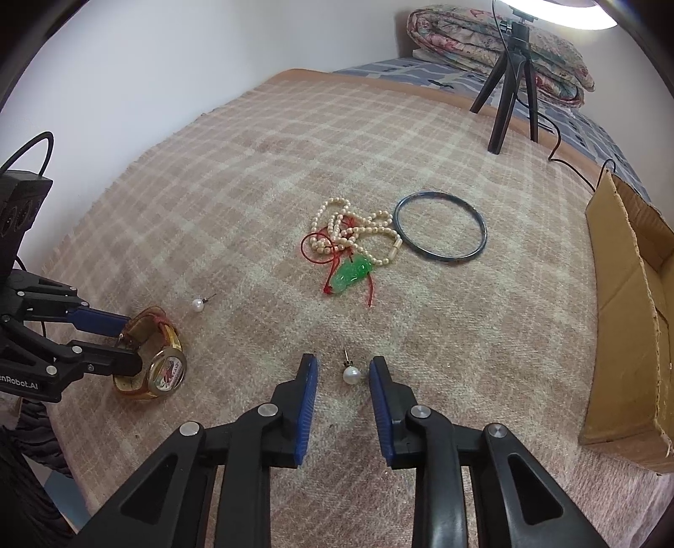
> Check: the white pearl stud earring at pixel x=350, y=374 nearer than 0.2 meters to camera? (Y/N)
Y
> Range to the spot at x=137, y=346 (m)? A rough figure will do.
0.14
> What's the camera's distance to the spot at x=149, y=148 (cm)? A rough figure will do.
31
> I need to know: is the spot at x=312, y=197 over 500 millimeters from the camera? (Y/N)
N
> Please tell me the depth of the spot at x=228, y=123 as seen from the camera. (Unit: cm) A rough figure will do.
31
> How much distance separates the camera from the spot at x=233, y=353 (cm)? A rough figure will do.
14
